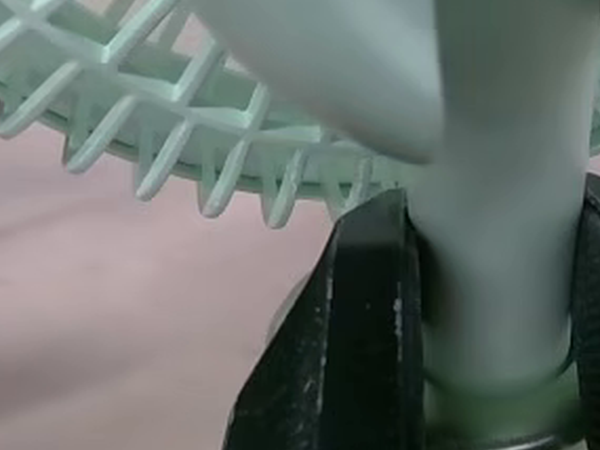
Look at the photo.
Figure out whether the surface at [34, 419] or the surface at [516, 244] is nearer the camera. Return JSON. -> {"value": "surface at [516, 244]"}
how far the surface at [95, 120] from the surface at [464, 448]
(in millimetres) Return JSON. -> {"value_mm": 52}
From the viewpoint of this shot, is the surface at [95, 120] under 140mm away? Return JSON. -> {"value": true}
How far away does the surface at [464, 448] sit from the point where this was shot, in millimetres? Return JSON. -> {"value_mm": 89}
